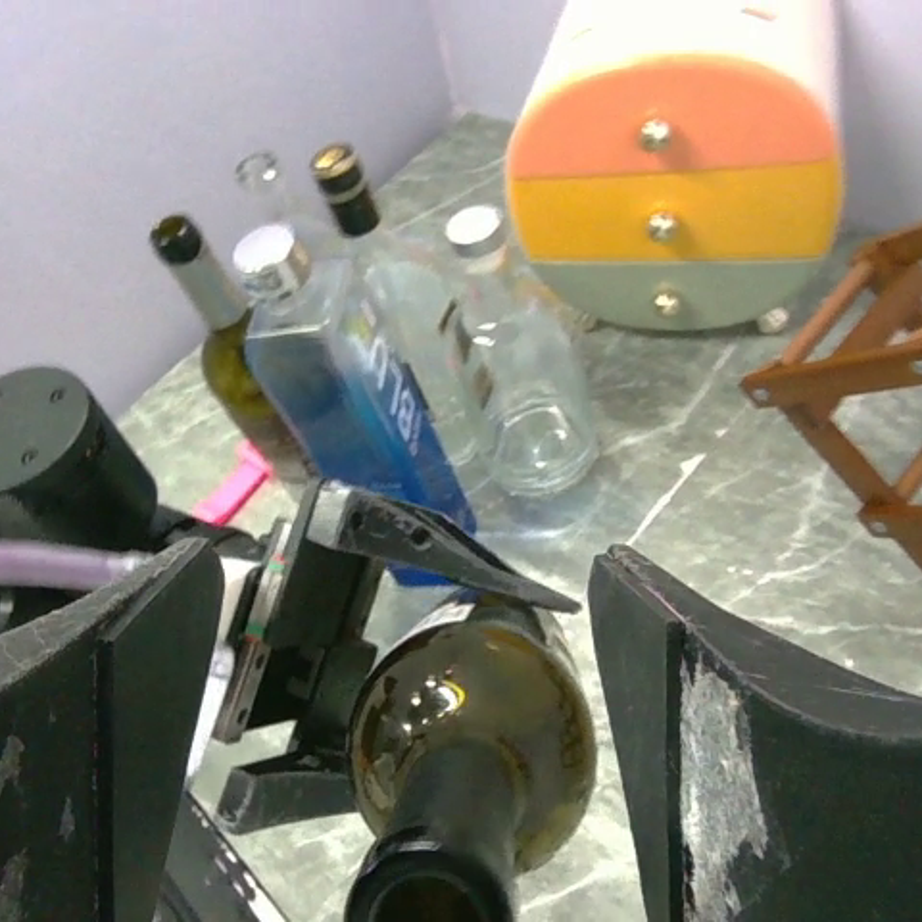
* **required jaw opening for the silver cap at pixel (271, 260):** 3.1 cm.
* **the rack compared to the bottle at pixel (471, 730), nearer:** The bottle.
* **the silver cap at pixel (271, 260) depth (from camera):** 39.8 cm.
